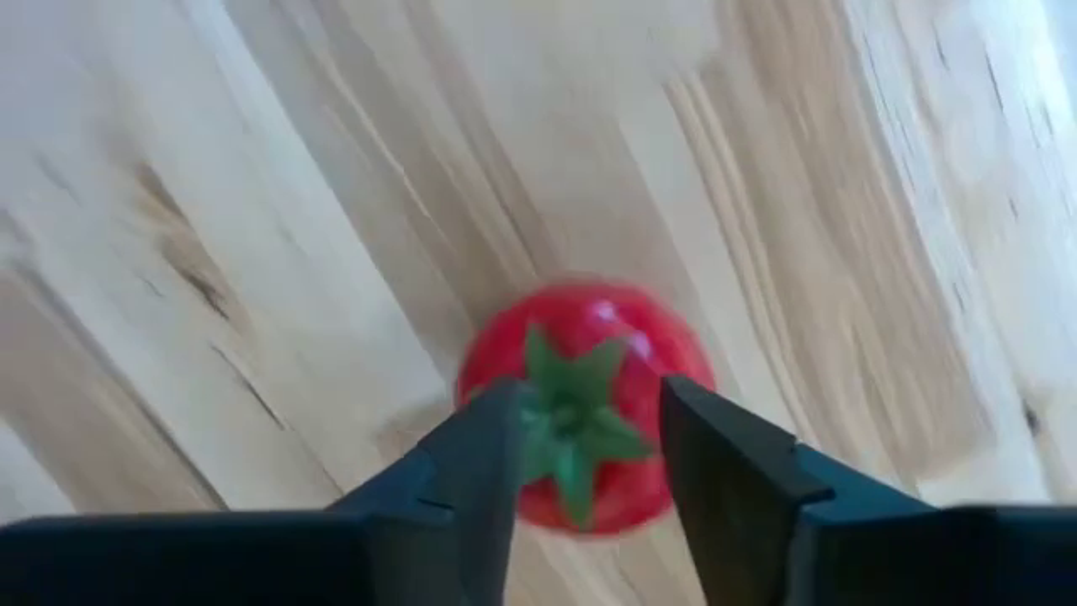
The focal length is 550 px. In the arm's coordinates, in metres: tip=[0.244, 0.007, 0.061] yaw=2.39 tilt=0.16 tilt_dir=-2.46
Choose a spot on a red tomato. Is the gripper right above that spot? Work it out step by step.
Red tomato: pixel (581, 413)
Where the gripper would land: (595, 380)
Gap right in the image ≈ -0.002 m
Gap up in the image ≈ -0.006 m
Image right, in the arm's axes = (cos(yaw), sin(yaw)) = (cos(2.39), sin(2.39)) = (-0.731, 0.683)
Image up, in the arm's axes = (-sin(yaw), cos(yaw)) = (-0.683, -0.731)
Move = gap right × image right + gap up × image up = -0.002 × (-0.731, 0.683) + (-0.006) × (-0.683, -0.731) = (0.006, 0.003) m
New position = tip + move = (0.244, 0.007) + (0.006, 0.003) = (0.250, 0.010) m
Distance to move = √(0.006² + 0.003²) = 0.007 m
Lined up (within 0.02 m)? 0.007 < 0.02, so yes
